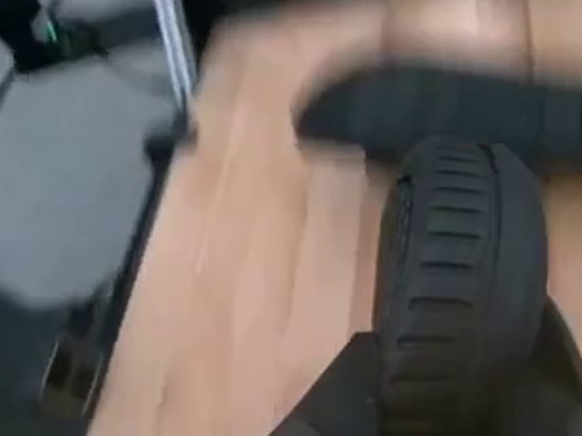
1. Depth reading at pixel x=450, y=215, in millimeters? Leave out the unit.
88
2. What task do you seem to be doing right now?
Unclear; perhaps moving over a surface
3. distance pixel x=360, y=217 and the spot located at x=452, y=282
In millimeters, please. Leave out the unit.
399
4. Work out which of pixel x=29, y=10 and the spot located at x=452, y=282 is closer to the camera.
spot located at x=452, y=282
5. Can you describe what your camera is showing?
A blurry view of a light brown wooden surface, with a black ridged part and a long dark shape on the right, and a metal pole and a grey rounded area on the left.
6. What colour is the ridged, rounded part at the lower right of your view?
Black
